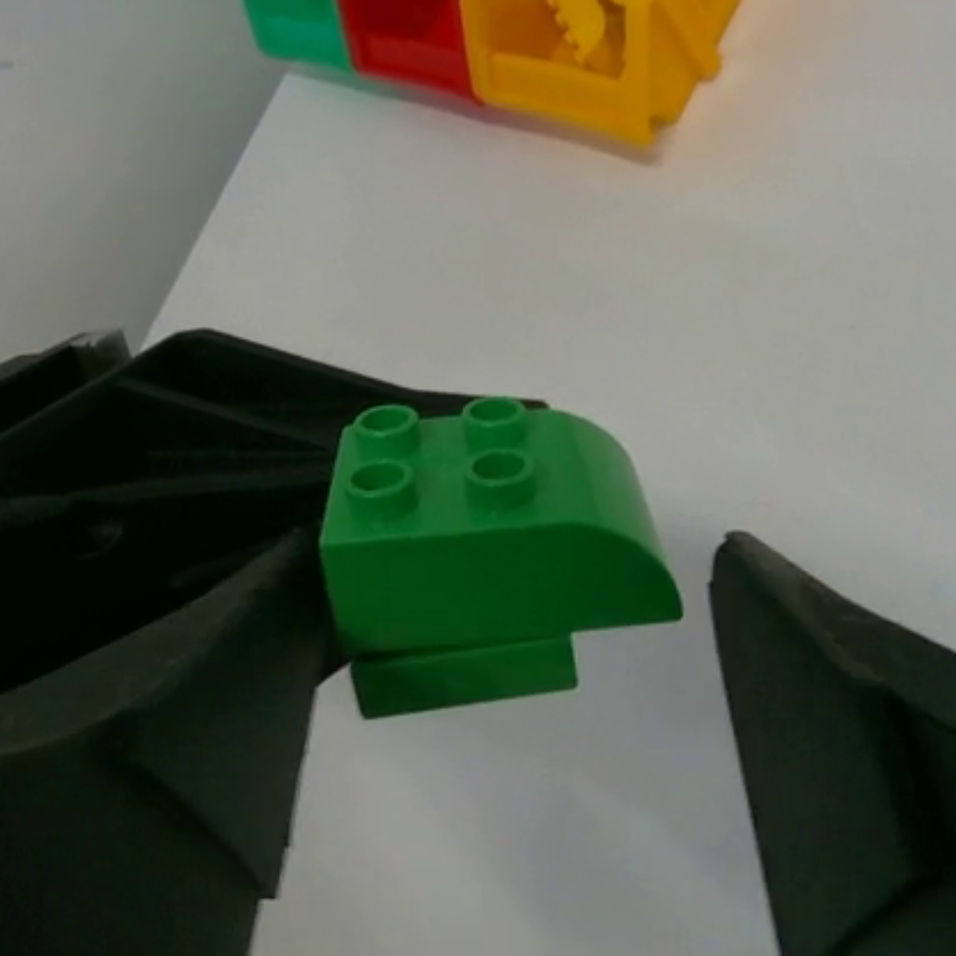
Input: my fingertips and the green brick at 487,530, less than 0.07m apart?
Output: Yes
